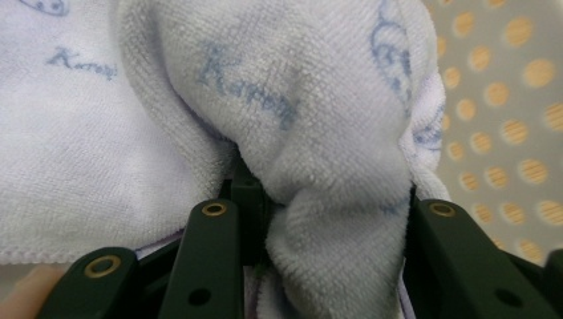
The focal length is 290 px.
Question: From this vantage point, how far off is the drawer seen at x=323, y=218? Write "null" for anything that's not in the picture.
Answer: null

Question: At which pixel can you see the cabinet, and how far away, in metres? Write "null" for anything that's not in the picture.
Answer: null

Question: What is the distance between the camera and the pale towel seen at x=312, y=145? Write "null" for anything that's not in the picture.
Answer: 0.067 m.

